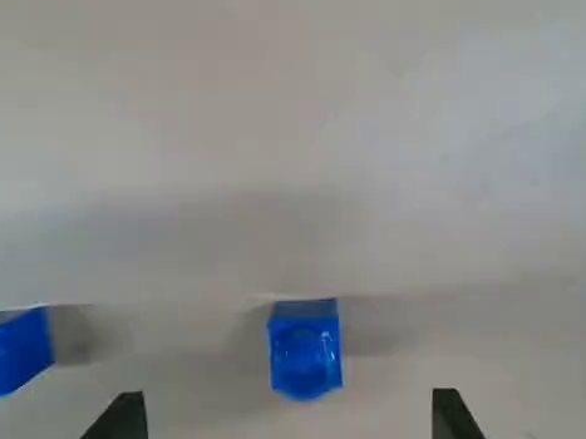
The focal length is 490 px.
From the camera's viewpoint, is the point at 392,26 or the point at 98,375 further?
the point at 98,375

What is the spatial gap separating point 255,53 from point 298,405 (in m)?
0.189

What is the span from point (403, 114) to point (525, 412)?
0.568 feet

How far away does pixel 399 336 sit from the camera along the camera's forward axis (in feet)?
0.843

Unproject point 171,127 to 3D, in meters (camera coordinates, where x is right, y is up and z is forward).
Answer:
(-0.064, 0.048, 0.259)

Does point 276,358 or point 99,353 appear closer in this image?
point 276,358

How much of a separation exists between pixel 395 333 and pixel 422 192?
0.250ft

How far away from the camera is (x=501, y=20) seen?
0.243 meters

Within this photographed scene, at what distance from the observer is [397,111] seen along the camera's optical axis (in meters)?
0.250

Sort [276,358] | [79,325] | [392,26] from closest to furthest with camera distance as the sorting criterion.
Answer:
[276,358], [392,26], [79,325]

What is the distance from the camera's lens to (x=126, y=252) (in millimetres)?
265

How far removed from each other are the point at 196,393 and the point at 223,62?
17.8 cm

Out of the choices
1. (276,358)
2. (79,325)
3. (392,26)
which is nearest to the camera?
(276,358)

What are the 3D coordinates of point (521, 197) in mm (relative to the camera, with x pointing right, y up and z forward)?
(120, 12, 248)

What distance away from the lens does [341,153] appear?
253 millimetres

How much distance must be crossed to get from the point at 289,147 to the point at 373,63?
2.42 inches

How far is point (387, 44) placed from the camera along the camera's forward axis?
0.248m

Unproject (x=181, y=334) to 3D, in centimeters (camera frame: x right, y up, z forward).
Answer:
(-6.0, -6.2, 26.6)

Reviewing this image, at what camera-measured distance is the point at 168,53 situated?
25.7cm

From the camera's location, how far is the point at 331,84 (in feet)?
0.826

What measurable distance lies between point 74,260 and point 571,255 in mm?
265

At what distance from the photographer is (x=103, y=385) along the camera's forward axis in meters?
0.270

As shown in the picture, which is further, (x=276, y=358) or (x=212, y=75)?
(x=212, y=75)
